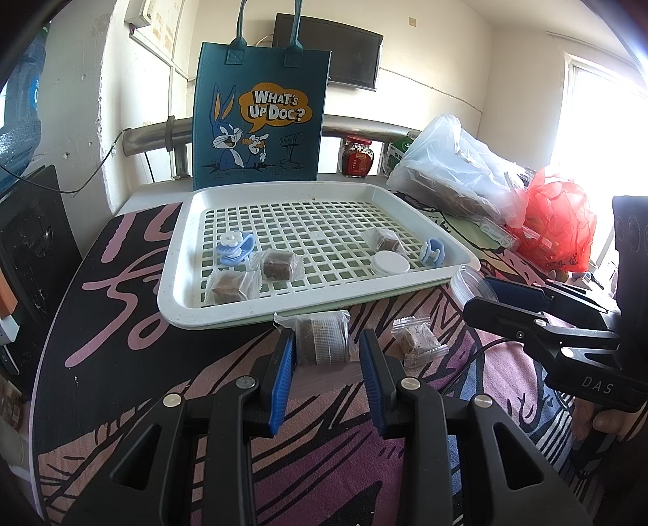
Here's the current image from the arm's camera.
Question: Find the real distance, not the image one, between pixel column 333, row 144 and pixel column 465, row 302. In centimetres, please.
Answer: about 154.2 centimetres

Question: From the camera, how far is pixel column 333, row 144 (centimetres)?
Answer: about 143.8 centimetres

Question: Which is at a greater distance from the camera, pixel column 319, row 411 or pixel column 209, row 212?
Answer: pixel column 209, row 212

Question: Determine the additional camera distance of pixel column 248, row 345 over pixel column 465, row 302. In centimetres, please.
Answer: about 3.4 centimetres

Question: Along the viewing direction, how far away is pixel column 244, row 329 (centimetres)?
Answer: about 18.3 centimetres

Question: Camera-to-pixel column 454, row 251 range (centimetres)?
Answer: about 27.5 centimetres

